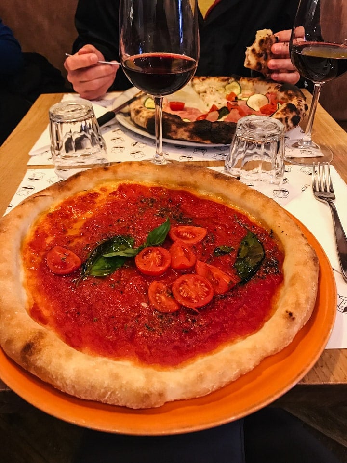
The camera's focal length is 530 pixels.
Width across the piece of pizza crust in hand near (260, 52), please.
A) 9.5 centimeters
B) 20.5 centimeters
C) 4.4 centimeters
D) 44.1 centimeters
C)
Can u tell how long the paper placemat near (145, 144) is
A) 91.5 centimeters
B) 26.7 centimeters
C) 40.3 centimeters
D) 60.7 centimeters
C)
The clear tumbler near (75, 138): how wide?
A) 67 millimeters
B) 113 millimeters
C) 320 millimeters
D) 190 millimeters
A)
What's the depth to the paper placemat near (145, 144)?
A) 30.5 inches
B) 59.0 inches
A)
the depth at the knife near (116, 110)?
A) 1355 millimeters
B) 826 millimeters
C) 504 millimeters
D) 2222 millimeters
B)
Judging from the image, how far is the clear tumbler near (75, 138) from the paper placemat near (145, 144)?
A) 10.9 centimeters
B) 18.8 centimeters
A)
